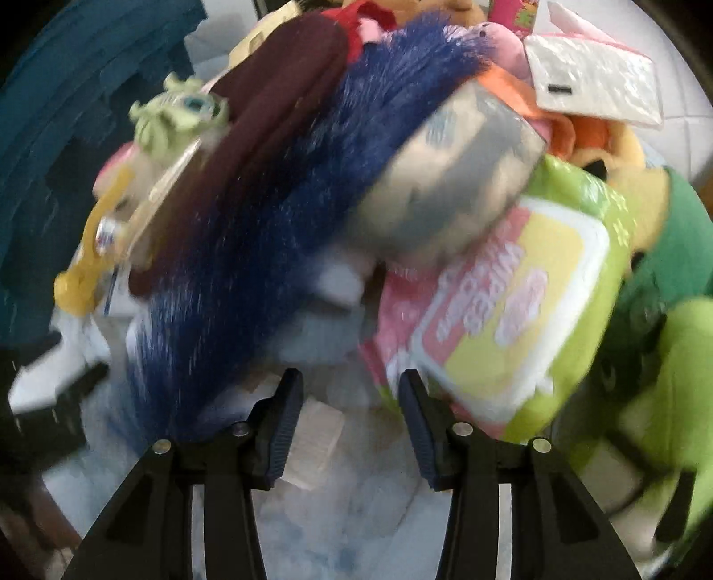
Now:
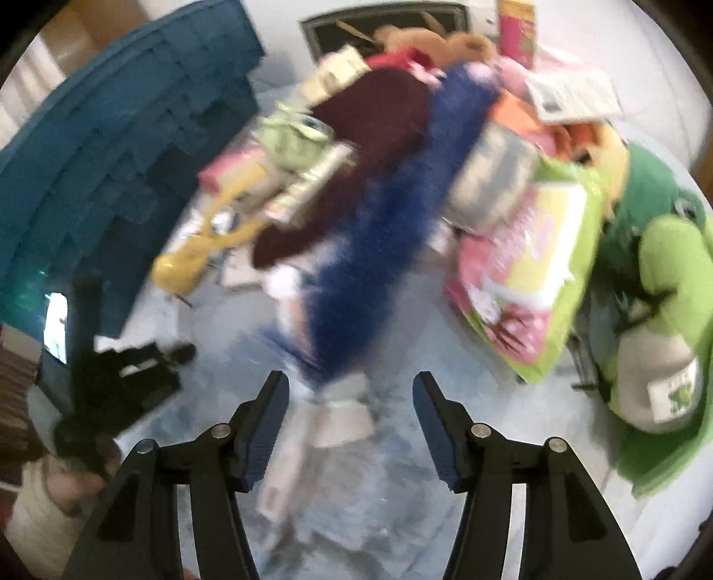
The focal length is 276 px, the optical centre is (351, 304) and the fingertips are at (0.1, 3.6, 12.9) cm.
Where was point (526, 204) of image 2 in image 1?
[504, 233]
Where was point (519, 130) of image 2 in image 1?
[510, 105]
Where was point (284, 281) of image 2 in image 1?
[136, 323]
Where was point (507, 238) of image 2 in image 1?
[461, 287]
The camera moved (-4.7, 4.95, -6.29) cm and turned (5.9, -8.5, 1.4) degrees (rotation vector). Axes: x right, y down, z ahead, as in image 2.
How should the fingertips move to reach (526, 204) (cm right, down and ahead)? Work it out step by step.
Match in image 1: (504, 233)
Lens distortion: too large to triangulate
Depth ≈ 15.4 cm
Right of the camera ≈ 12.2 cm
Down from the camera ≈ -7.0 cm
From the fingertips = (right, down, depth) - fingertips = (12.2, -7.0, 15.4) - (0.1, 3.6, 12.9) = (12.1, -10.6, 2.5) cm
If I closed now, would that point be between the fingertips? no
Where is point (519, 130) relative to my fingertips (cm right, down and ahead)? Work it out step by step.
Match in image 1: (510, 105)
Lens distortion: too large to triangulate
Depth ≈ 17.3 cm
Right of the camera ≈ 14.8 cm
Down from the camera ≈ -15.3 cm
From the fingertips = (right, down, depth) - fingertips = (14.8, -15.3, 17.3) - (0.1, 3.6, 12.9) = (14.7, -18.9, 4.4) cm
If I closed now, would that point be between the fingertips? no
